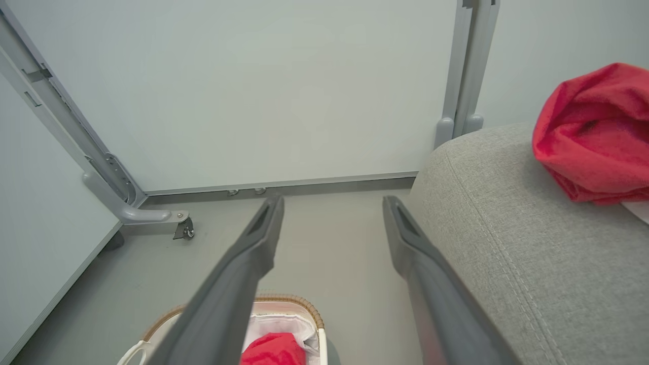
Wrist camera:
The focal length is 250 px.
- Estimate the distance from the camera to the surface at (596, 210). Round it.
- approximately 20 centimetres
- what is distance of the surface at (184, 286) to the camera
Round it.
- approximately 62 centimetres
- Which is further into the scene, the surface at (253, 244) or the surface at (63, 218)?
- the surface at (63, 218)
